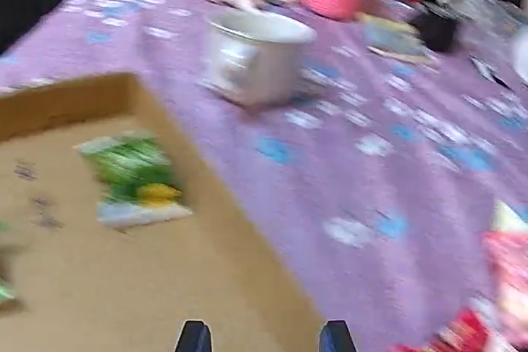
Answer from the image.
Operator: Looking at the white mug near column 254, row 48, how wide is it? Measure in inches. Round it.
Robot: 3 inches.
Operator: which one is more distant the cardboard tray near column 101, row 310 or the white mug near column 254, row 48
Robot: The white mug.
